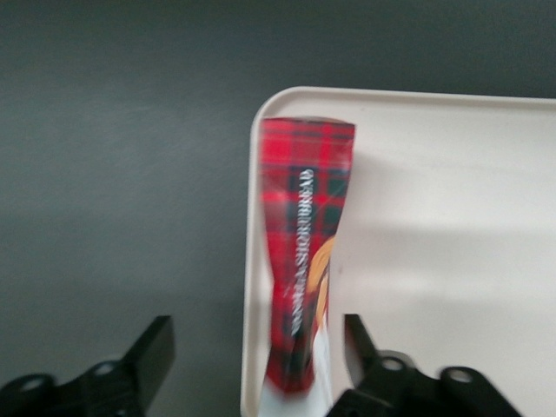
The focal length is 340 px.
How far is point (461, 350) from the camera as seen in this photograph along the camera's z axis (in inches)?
10.19

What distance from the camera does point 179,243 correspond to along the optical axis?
0.836 feet

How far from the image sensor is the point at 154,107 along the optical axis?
0.249 m

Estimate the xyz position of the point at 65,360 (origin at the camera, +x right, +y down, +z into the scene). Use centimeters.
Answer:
(-16.8, 11.6, 26.2)

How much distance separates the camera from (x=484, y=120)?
247mm

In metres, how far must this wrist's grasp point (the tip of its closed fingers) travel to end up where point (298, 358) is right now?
0.030

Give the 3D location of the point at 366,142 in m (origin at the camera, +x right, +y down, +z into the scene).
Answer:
(0.064, -0.052, 0.250)

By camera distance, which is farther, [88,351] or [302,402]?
[88,351]

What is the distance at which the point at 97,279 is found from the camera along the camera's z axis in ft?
0.842

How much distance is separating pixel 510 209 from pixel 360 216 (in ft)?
0.372

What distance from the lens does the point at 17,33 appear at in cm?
24.7

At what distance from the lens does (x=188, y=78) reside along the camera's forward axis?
24.7 centimetres

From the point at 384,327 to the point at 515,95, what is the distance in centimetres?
19.8

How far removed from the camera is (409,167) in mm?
250

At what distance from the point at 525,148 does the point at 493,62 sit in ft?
0.221

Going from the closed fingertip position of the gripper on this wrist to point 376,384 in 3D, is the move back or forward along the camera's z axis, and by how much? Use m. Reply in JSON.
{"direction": "back", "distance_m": 0.067}

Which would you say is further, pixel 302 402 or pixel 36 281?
pixel 36 281

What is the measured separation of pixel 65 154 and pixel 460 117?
296 mm

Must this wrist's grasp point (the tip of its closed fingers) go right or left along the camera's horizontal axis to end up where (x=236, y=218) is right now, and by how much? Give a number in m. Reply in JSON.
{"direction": "left", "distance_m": 0.021}

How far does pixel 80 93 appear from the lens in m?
0.249

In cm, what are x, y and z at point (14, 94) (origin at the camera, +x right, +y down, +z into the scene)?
(-19.8, -8.8, 25.0)

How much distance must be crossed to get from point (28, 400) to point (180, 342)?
0.569ft

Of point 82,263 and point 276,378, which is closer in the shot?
point 276,378

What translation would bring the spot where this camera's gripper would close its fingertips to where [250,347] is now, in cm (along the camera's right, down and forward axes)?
(-1.1, 4.9, 9.2)

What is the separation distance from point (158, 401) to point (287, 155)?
228mm
